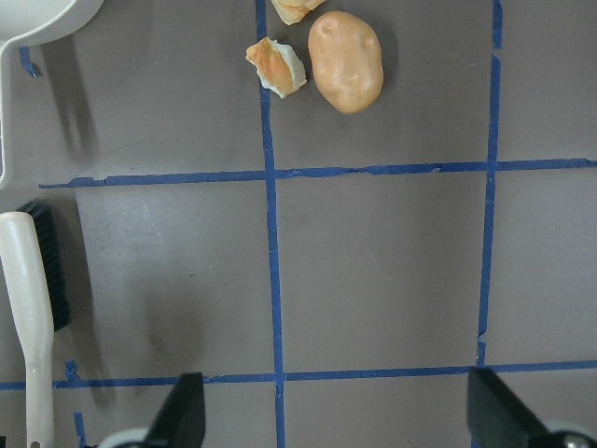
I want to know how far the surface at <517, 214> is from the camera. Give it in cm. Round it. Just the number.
47
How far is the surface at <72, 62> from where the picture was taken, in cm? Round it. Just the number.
44
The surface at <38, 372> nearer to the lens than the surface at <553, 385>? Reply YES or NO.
YES
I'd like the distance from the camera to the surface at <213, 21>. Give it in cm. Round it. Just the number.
43
